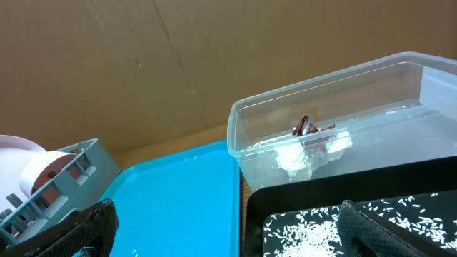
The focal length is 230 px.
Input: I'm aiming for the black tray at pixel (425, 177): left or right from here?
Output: right
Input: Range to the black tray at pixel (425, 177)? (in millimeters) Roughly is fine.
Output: 260 millimetres
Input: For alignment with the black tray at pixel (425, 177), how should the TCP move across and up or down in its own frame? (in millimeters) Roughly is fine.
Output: 225 millimetres right and 88 millimetres down
